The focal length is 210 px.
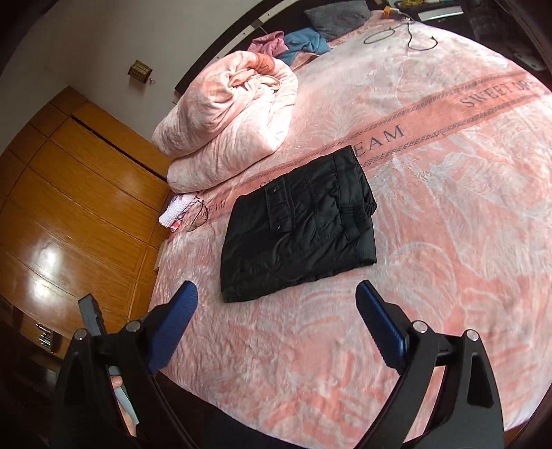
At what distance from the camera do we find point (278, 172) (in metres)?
0.574

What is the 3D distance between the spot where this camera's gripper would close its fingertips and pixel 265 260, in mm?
246

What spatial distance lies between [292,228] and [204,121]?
552 millimetres

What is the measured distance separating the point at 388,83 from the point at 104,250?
2225 mm

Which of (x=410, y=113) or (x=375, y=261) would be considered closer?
(x=375, y=261)

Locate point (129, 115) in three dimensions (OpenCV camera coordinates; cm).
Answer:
(-175.9, -132.8, 180.1)

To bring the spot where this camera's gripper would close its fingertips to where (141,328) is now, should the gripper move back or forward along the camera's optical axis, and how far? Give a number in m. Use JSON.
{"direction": "back", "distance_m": 0.060}

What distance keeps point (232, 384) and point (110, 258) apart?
183.7cm

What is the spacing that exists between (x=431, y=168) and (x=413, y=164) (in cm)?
3.6

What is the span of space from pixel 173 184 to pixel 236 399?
97.8 cm

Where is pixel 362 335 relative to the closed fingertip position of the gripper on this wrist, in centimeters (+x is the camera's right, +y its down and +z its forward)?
(11.4, 11.1, 11.4)

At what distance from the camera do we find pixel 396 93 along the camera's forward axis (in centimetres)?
39.5

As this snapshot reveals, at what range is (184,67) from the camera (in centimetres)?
140.4

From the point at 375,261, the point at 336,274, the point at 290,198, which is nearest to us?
the point at 375,261

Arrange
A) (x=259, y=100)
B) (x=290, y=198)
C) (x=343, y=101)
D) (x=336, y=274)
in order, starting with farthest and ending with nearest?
1. (x=259, y=100)
2. (x=343, y=101)
3. (x=290, y=198)
4. (x=336, y=274)

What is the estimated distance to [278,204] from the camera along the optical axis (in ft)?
1.295

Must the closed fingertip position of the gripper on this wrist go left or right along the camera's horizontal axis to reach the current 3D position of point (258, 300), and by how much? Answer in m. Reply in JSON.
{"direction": "left", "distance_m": 0.039}

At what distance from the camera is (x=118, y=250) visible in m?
1.561

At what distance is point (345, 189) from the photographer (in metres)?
0.333

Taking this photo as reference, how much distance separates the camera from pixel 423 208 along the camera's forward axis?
0.260 meters

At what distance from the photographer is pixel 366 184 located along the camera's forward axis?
0.328 m

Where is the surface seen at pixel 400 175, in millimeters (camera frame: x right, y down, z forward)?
(210, -87, 310)

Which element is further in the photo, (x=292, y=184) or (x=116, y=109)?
(x=116, y=109)

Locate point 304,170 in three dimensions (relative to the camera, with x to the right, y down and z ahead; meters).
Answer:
(0.052, -0.107, 0.395)

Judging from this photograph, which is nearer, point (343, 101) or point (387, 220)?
point (387, 220)

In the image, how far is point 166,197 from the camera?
6.737 ft

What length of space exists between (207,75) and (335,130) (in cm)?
49.9
